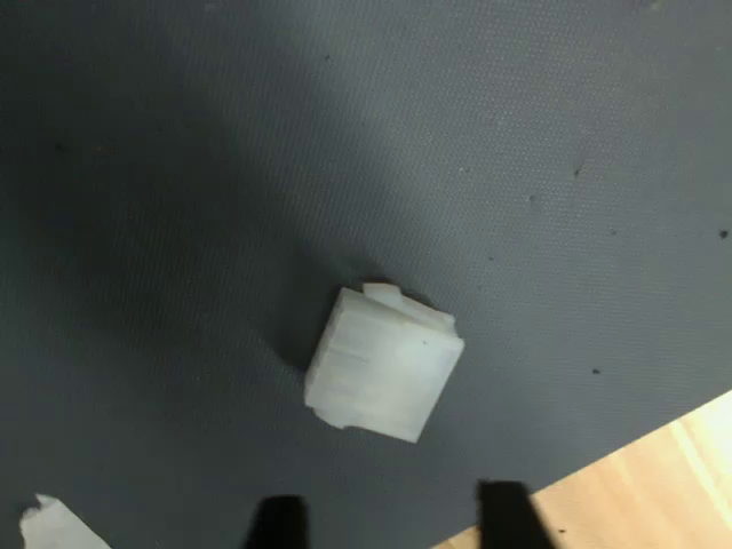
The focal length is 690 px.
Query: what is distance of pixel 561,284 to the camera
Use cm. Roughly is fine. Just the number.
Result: 15
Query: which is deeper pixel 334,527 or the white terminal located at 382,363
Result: pixel 334,527
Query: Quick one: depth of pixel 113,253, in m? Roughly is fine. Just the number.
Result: 0.13
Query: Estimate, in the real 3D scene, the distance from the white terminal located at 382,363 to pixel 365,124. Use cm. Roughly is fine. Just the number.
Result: 5
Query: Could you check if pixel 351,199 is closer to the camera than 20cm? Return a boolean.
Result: true
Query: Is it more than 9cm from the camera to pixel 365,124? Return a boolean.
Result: true
